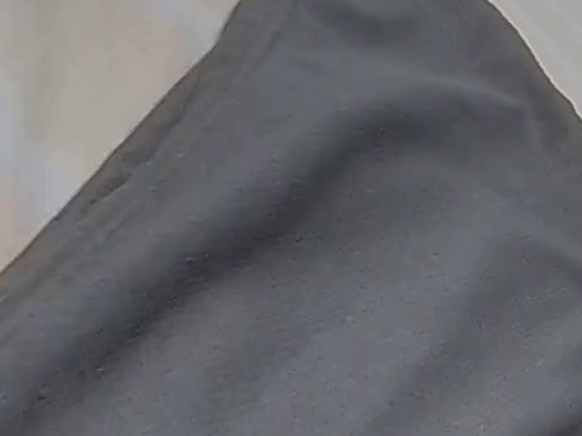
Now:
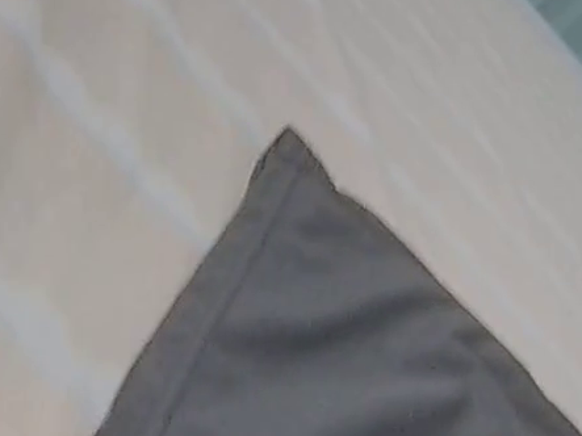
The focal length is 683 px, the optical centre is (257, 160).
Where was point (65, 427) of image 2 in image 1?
[175, 47]
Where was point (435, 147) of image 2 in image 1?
out of view
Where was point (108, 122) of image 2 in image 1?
out of view
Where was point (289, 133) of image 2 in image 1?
out of view
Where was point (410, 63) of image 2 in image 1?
out of view
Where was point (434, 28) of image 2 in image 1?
out of view
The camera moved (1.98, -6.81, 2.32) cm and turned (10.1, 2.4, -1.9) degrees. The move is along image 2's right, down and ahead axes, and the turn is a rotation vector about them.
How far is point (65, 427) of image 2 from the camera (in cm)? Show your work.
In image 1: (175, 47)
Lens distortion: too large to triangulate
Depth by eye ≈ 16.7 cm
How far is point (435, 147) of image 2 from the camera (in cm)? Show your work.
In image 1: out of view, so can't triangulate
Depth by eye ≈ 43.9 cm
